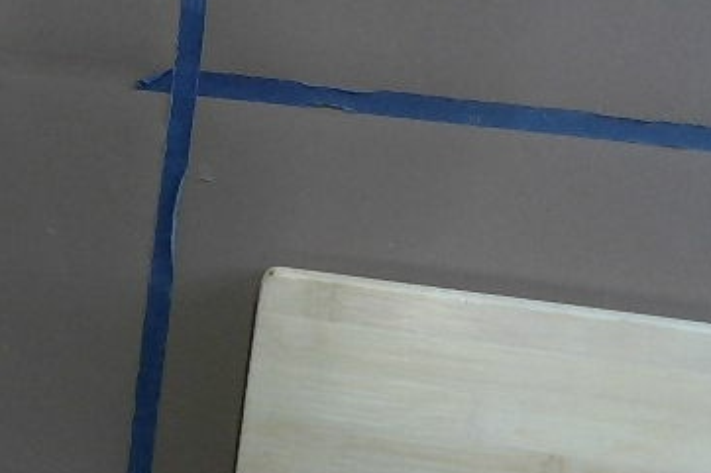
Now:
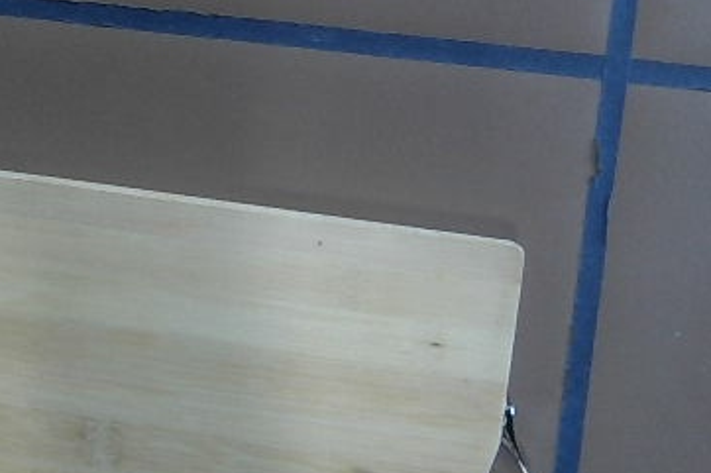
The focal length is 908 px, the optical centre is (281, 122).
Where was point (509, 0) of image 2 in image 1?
out of view
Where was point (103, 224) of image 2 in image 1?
[699, 368]
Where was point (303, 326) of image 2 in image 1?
out of view
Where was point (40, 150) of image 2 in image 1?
[604, 281]
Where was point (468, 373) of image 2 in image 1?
out of view
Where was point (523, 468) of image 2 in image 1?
out of view
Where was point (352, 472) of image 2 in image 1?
out of view
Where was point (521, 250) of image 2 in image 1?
out of view
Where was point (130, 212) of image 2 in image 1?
out of view
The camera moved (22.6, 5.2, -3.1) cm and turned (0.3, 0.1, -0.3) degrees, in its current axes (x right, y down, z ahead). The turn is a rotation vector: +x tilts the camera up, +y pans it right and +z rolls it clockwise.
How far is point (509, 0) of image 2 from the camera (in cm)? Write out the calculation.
In image 1: out of view, so can't triangulate
Depth by eye: about 37.5 cm
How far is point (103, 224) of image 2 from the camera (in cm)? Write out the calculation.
In image 1: (699, 368)
Lens distortion: small
Without the rotation = (699, 368) rotated by (-0.3, -0.1, 0.3) degrees = (696, 375)
Parallax in x = 696 - 103 = 593 px
Pixels from centre = 696 - 281 = 415 px
Depth = (focal length * move right - pixels from centre * move ahead) / parallax = (908 * 22.6 - 415 * (-3.1)) / 593 = (20520.8 - (-1286.5)) / 593 = 21807.3 / 593 = 36.8 cm
